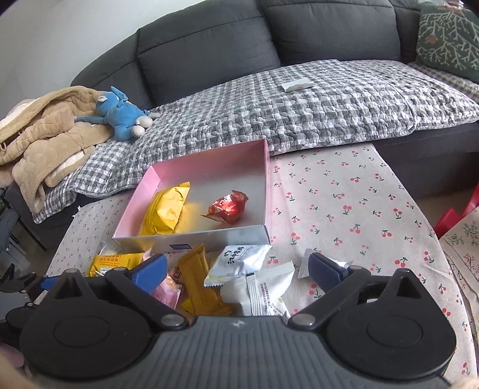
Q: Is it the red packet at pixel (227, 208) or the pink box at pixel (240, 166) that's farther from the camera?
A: the pink box
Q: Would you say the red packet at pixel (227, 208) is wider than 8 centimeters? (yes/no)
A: no
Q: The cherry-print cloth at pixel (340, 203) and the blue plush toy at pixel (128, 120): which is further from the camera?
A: the blue plush toy
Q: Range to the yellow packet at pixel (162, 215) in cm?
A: 32.5 centimeters
